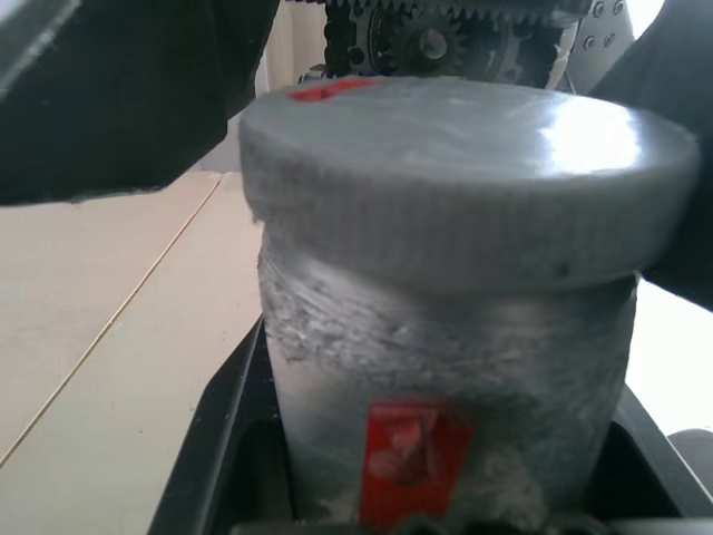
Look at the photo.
What distance separates pixel x=412, y=273 from the jar at x=445, y=401 (cm)? Tell me briefly. -> About 2 cm.
Along the viewing direction, how far away is pixel x=345, y=167 (cm)? Tell me briefly. -> Roughly 5 cm from the viewpoint.
How far from the camera would you say pixel x=461, y=127 is (cm)? Tell me briefly. -> 6 cm, roughly.
Where along the depth axis is the jar at x=445, y=401, counting from the camera (cm)? Tell me briefly. -> Looks like 6 cm.
From the viewpoint of this shot, is pixel x=117, y=390 under 19 cm away? (Y/N) -> N.
For this image, determine the depth of pixel x=221, y=401. Measure in cm. Tell me briefly. -> The depth is 7 cm.
